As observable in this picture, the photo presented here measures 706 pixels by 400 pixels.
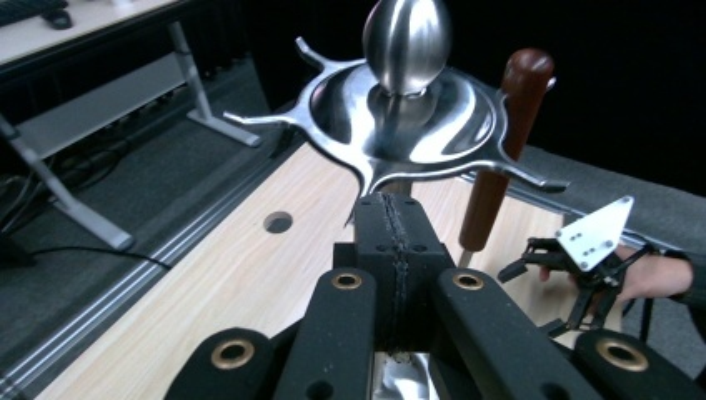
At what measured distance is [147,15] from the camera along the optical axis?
3.385 ft

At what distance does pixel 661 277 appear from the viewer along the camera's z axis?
41.2cm

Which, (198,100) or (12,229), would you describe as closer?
(12,229)

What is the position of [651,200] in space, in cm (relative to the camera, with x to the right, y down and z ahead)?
(121.2, 0.2, 145.4)

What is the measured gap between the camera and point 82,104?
1.469 metres

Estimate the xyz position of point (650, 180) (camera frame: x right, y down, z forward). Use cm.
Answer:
(110.8, -7.3, 133.7)

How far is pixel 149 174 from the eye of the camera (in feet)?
5.648

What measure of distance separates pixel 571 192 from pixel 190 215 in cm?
160.6

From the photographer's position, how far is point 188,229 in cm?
149.3

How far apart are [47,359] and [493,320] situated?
61.13 inches

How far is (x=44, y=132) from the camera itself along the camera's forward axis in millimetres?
1392

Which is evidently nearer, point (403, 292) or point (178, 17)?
point (403, 292)

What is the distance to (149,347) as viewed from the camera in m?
0.474

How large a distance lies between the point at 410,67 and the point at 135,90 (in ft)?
6.067

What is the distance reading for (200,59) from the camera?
2233 millimetres

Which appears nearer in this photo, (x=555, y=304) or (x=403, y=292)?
(x=403, y=292)

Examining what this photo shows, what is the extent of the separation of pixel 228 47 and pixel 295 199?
210.7 centimetres
